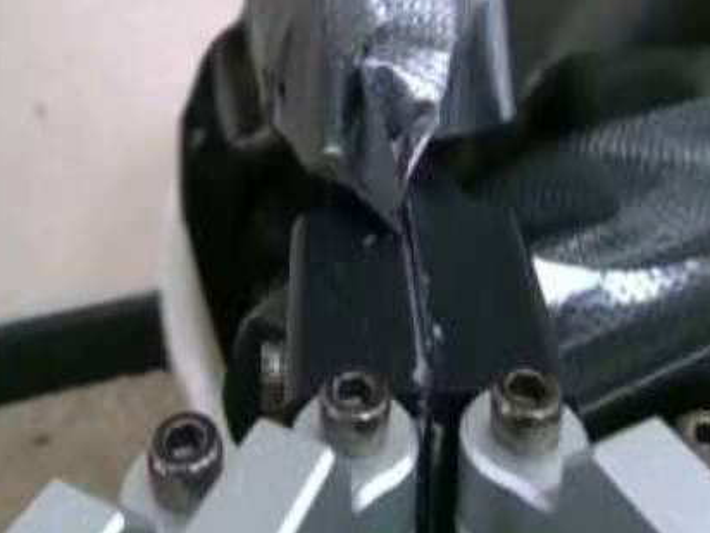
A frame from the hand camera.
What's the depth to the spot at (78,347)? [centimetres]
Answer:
56.2 cm or so.
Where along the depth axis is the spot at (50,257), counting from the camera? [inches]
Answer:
Close to 20.8 in.
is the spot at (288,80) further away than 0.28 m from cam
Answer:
no
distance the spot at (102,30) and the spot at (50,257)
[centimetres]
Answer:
About 12.7 cm apart.
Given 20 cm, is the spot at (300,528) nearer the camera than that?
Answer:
yes
